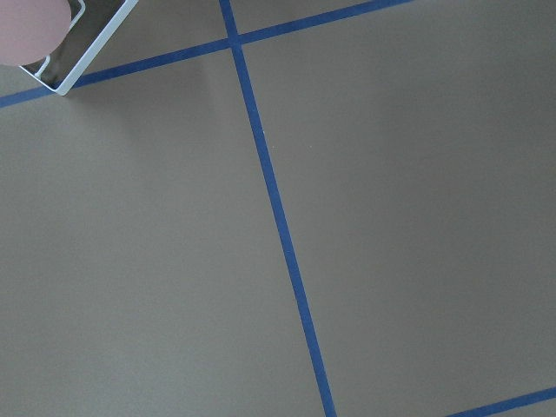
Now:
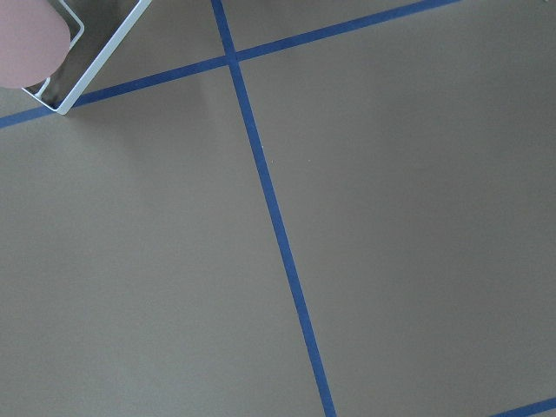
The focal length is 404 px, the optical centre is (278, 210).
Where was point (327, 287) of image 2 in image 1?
[326, 275]
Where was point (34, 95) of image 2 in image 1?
[33, 74]
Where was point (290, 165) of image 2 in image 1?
[292, 151]
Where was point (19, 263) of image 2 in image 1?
[17, 245]
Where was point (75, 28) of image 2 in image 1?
[75, 7]
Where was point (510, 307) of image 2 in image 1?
[509, 297]
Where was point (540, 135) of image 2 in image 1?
[544, 126]
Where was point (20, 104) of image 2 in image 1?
[19, 84]
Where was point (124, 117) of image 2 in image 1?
[125, 99]
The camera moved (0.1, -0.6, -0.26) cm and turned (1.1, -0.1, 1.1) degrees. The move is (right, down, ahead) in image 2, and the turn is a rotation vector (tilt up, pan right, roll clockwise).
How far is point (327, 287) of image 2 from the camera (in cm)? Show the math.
Same point in image 1: (326, 275)
Lens distortion: small
With the camera's turn undone = (326, 275) rotated by (-1.1, 0.1, -1.1) degrees = (328, 282)
Disparity in y = 282 - 287 = -5 px, too small to triangulate
Estimated depth ~ 38.6 cm
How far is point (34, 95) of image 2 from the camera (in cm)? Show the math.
Same point in image 1: (33, 74)
Lens distortion: small
With the camera's turn undone = (33, 74) rotated by (-1.1, 0.1, -1.1) degrees = (33, 87)
Disparity in y = 87 - 95 = -8 px, too small to triangulate
Estimated depth ~ 37.8 cm
